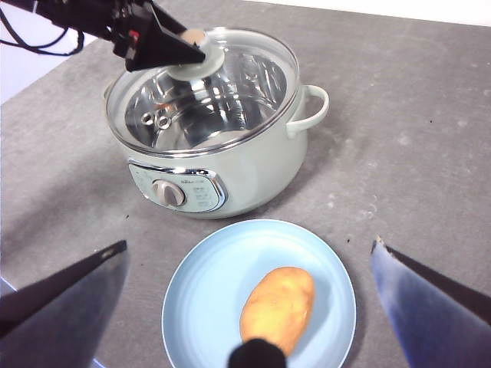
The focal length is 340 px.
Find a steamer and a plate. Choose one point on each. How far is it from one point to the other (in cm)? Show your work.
Steamer: at (252, 169), depth: about 38.5 cm
Plate: at (207, 291), depth: about 39.4 cm
Difference across the image: about 14.9 cm
Depth difference = 39.4 - 38.5 = 0.9 cm
Distance = sqrt(difference across the image^2 + depth difference^2) = sqrt(14.9^2 + 0.9^2) = 14.9 cm
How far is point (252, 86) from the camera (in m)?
0.506
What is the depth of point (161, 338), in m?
0.373
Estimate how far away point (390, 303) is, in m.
0.108
